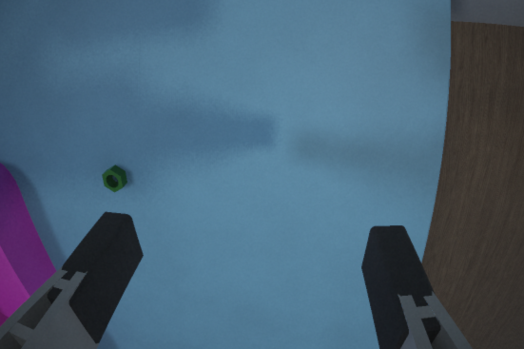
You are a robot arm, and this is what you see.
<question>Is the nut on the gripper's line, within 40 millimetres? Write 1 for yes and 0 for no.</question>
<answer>0</answer>
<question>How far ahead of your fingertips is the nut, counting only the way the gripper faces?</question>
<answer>77 millimetres</answer>
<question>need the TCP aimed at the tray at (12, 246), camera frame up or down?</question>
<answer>down</answer>
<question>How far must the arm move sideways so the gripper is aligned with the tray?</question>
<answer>left 185 millimetres</answer>
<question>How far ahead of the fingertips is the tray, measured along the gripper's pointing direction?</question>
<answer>47 millimetres</answer>
